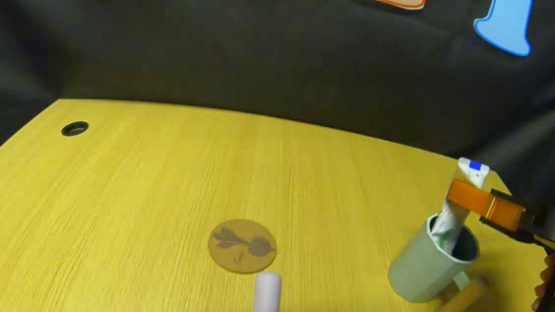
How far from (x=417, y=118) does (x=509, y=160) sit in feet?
1.154

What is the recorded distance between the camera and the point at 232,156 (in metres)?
0.527

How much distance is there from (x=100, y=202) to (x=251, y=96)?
36.9 cm

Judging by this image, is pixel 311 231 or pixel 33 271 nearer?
pixel 33 271

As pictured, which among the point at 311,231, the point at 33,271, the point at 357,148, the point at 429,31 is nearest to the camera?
the point at 33,271

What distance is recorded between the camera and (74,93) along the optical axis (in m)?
0.565

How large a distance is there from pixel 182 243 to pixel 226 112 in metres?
0.391

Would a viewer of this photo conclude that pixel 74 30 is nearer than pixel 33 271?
No

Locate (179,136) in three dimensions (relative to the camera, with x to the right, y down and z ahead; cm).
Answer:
(-17.4, -4.5, 54.9)

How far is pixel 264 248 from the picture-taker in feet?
1.187

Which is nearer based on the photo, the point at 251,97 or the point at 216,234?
the point at 216,234

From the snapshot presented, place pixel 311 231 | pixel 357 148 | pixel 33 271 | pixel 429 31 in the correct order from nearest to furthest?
1. pixel 33 271
2. pixel 311 231
3. pixel 429 31
4. pixel 357 148

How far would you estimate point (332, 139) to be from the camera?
2.167 feet

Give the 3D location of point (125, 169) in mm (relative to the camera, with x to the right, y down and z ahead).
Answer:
(-230, 15, 441)

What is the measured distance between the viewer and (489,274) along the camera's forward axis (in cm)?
40.1

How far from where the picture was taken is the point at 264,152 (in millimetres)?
558

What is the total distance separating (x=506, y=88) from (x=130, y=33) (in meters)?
0.784

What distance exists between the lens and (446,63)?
1.835ft

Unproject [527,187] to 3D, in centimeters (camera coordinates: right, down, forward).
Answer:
(67.8, 4.6, 65.6)

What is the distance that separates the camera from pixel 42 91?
533 mm

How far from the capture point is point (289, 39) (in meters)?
0.538

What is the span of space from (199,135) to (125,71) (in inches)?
8.46
